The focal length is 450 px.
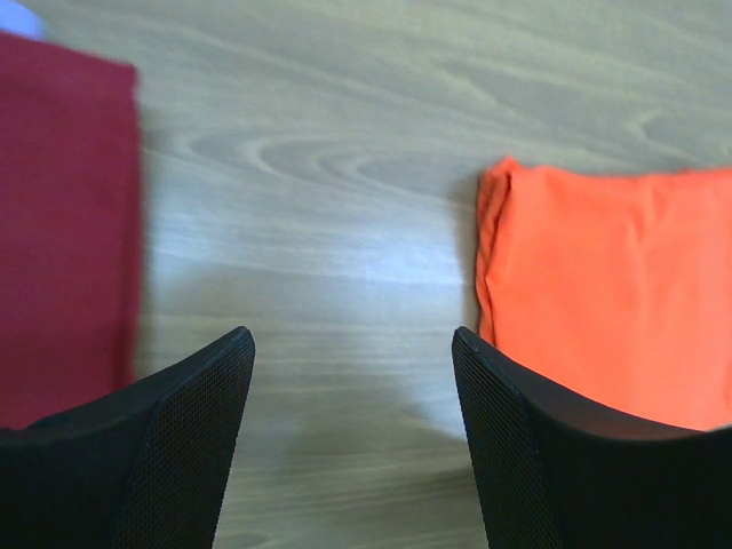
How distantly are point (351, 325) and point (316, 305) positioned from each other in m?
0.03

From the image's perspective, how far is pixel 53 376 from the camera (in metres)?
0.17

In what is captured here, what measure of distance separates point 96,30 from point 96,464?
0.23m

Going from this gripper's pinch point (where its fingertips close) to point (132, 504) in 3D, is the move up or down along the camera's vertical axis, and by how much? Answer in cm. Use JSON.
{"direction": "down", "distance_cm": 1.9}

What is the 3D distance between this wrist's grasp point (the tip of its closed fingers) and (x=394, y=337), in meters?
0.13

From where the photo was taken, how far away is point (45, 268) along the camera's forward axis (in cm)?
17.2

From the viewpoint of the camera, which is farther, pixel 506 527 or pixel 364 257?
pixel 364 257

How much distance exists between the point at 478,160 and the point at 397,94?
6.9 centimetres

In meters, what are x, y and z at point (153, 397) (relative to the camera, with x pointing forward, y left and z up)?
(0.086, 0.042, -0.023)

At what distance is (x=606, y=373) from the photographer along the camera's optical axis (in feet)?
0.98

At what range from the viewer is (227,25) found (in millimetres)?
238

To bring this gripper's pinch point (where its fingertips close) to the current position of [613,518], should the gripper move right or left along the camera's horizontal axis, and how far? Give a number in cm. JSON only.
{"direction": "right", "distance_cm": 3.8}

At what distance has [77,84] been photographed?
0.559 ft

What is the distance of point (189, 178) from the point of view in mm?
232

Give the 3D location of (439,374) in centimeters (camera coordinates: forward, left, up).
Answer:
(28.6, -4.5, -6.0)

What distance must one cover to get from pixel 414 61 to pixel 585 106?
0.466ft

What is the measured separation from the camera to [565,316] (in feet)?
0.95

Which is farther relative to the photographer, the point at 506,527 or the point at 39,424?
the point at 506,527

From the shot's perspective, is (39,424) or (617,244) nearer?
(39,424)

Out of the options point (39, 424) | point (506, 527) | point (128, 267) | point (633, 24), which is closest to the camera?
point (39, 424)

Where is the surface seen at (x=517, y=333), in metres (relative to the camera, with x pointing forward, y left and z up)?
(0.284, -0.094, -0.034)

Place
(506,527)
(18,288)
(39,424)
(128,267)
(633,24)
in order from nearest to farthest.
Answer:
(39,424)
(506,527)
(18,288)
(128,267)
(633,24)

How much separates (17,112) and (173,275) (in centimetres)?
9.3

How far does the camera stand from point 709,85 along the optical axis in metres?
0.38

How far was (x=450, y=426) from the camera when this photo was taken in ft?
0.95

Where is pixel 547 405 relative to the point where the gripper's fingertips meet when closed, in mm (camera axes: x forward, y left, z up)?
(-68, -39, -4)

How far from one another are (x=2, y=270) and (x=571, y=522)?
199 mm
